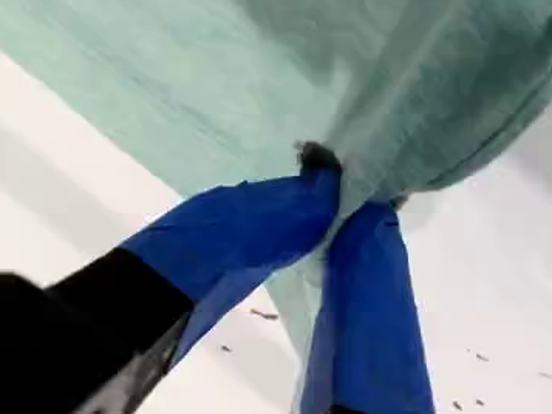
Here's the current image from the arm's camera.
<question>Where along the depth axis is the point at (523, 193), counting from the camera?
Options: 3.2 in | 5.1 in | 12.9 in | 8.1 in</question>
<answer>8.1 in</answer>
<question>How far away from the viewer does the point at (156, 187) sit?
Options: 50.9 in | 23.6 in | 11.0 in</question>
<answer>11.0 in</answer>
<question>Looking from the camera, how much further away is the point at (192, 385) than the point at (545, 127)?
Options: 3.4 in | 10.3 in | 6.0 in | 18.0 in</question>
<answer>6.0 in</answer>
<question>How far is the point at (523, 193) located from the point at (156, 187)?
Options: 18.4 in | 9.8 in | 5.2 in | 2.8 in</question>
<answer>5.2 in</answer>
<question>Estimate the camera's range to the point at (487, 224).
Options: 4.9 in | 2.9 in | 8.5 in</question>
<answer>8.5 in</answer>
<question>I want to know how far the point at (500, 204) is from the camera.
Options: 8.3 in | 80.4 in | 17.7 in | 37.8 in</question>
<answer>8.3 in</answer>
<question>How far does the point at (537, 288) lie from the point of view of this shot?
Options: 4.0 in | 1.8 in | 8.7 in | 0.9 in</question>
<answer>8.7 in</answer>
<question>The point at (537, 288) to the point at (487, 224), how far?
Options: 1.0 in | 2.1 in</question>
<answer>1.0 in</answer>
